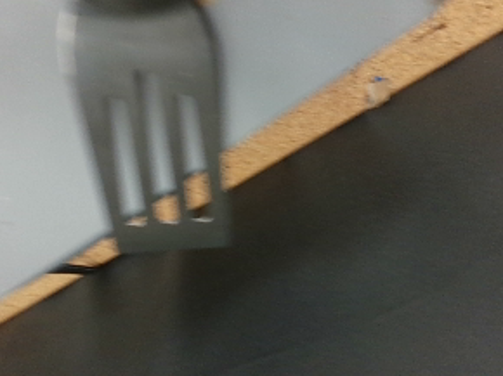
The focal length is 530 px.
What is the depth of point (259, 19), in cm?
14.9
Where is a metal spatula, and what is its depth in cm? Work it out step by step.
Pixel: (141, 26)
Endpoints: (86, 116), (219, 104)
Span in pixels = √((219 − 86)² + (116 − 104)²) = 134 px
Physical span ≈ 4.0 cm
Depth = focal length × physical span / span in pixels = 530 × 4.0 / 134 = 15.8 cm
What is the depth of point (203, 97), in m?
0.159
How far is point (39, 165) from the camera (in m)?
0.170
